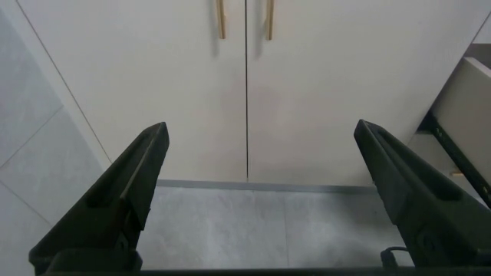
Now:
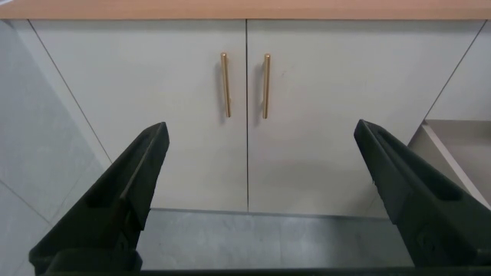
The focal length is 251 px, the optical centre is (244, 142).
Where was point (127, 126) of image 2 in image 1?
[100, 63]
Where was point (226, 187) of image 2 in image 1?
[222, 149]
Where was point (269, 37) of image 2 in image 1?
out of view
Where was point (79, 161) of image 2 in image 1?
[42, 109]
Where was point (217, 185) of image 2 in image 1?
[211, 147]
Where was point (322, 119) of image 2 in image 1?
[340, 45]
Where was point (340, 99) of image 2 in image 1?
[364, 12]
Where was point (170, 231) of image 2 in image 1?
[159, 207]
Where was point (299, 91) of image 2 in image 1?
[313, 1]
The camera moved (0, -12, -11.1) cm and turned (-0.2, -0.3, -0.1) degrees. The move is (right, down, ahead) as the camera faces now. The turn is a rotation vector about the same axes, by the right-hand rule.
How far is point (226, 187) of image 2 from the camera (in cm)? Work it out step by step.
Same point in image 1: (222, 149)
Lens distortion: small
With the camera's turn undone = (222, 149) rotated by (0.2, 0.3, 0.1) degrees = (223, 148)
Parallax in y = 148 − 187 = -39 px
Pixels from centre = 148 − 142 = 6 px
Depth = (focal length × move down − pixels from centre × move ahead) ÷ parallax = (251 × (-12) − 6 × (-11.1)) ÷ (-39) = (-3012 − (-66.6)) ÷ (-39) = -2945.4 ÷ (-39) = 75.5 cm
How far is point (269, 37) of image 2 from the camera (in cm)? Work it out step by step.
Same point in image 1: out of view, so can't triangulate
Estimated depth ≈ 42.3 cm
